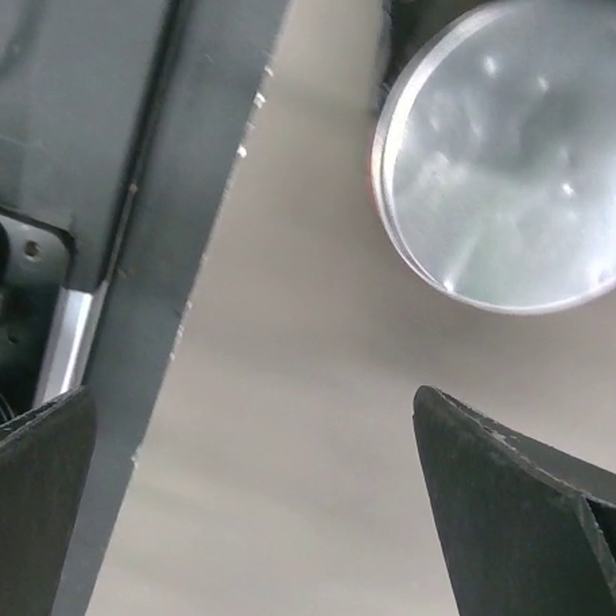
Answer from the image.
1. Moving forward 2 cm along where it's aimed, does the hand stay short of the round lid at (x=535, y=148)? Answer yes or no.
Yes
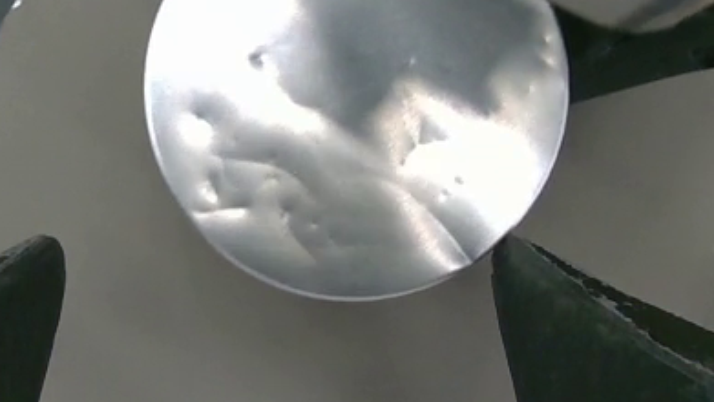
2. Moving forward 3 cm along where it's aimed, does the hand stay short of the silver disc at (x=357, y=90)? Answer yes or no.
No
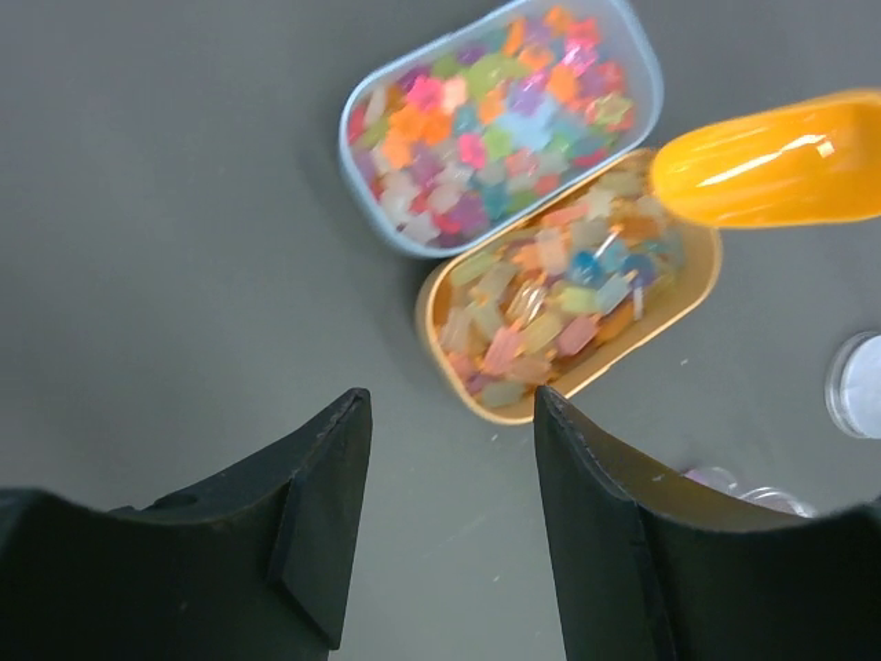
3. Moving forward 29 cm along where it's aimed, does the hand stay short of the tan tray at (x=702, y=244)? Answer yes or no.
No
